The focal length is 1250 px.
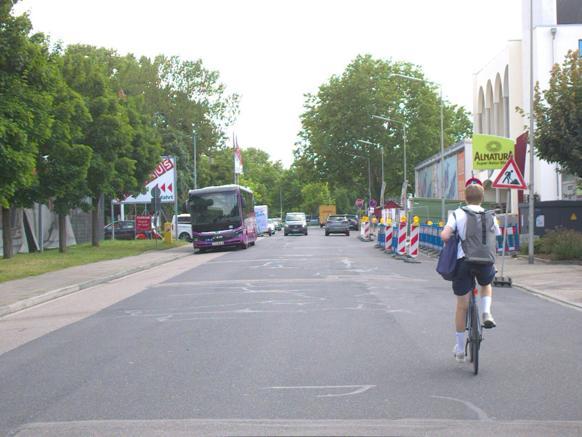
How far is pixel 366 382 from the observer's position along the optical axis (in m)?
11.7

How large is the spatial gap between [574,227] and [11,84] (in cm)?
2280

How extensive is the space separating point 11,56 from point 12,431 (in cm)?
2782

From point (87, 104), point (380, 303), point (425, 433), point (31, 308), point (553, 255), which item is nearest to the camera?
point (425, 433)

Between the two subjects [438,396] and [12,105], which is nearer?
[438,396]

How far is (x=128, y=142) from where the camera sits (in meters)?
53.4

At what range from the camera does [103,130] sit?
174ft

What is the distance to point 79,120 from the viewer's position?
146ft

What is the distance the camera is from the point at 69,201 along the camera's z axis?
5355 cm

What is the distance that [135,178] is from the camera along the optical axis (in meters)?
56.0

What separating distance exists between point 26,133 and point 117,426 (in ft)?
85.5

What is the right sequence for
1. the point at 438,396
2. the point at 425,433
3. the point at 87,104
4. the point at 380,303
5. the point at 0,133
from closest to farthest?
1. the point at 425,433
2. the point at 438,396
3. the point at 380,303
4. the point at 0,133
5. the point at 87,104

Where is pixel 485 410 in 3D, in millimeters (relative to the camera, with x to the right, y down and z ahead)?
(1564, 1530, 9989)

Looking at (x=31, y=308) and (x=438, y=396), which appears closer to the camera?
(x=438, y=396)

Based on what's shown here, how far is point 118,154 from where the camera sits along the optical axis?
53.5m

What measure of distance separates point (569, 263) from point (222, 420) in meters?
29.6

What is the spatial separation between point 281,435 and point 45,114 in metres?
28.1

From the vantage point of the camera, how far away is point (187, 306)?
22.4 meters

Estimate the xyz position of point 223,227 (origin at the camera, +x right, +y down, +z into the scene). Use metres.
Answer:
(-3.28, 0.41, 61.06)

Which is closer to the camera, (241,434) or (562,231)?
(241,434)

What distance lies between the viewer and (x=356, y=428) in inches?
363

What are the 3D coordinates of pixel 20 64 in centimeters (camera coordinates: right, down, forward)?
(-769, -435, 3556)

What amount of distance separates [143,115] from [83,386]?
5233cm
